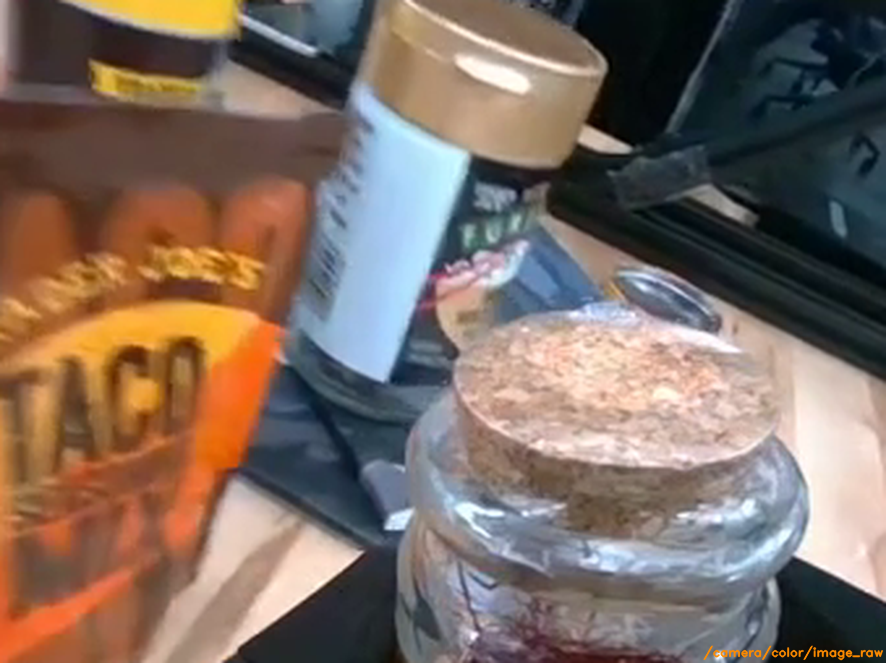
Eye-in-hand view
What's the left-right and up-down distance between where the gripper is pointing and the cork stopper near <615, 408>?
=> Right 0.4 centimeters, then up 3.1 centimeters
